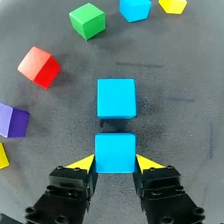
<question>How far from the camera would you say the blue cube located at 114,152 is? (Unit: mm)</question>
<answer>Around 94 millimetres.</answer>
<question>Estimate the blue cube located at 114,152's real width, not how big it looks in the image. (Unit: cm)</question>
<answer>I'd say 3.0 centimetres.</answer>
